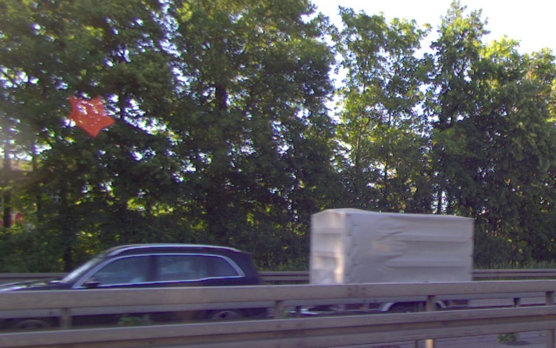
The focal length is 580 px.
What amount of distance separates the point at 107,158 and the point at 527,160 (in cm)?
1802

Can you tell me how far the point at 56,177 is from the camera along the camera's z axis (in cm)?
2043

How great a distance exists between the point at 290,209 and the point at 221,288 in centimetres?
1797

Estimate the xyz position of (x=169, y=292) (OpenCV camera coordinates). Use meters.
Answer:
(-1.03, 1.11, 5.82)

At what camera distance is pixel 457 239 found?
1176cm

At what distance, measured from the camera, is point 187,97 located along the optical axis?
2166 cm

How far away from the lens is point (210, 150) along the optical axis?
2353cm

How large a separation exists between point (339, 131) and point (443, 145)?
21.4 ft

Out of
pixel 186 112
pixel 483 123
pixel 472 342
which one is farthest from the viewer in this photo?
pixel 483 123

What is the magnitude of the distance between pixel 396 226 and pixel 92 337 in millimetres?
7378

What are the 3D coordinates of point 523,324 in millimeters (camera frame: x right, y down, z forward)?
(3127, 1832, 6920)

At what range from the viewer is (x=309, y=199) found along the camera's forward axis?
968 inches

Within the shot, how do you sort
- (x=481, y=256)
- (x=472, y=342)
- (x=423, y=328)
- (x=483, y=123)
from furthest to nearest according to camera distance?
(x=483, y=123) > (x=481, y=256) > (x=472, y=342) > (x=423, y=328)

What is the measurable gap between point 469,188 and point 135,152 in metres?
14.7

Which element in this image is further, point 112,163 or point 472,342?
point 112,163

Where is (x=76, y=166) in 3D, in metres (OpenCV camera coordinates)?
(-6.37, -0.15, 20.36)

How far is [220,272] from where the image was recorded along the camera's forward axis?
1051 cm

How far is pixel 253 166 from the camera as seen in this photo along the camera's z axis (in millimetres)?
21042

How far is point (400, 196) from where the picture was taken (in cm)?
2624

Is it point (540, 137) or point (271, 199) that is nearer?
point (271, 199)

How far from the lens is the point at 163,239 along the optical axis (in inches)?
847

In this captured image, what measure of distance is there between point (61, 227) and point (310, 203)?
30.1 ft

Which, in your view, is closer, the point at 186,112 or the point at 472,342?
the point at 472,342
